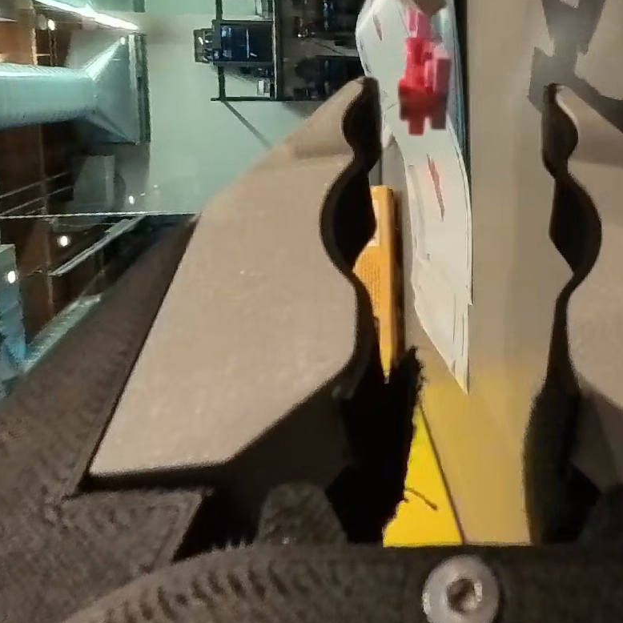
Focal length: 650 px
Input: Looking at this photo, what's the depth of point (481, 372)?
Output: 26.0 centimeters
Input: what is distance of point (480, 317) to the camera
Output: 25.4 centimeters
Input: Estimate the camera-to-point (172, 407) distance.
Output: 7.8 centimeters
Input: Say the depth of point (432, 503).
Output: 32.8 centimeters
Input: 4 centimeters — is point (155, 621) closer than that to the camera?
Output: no
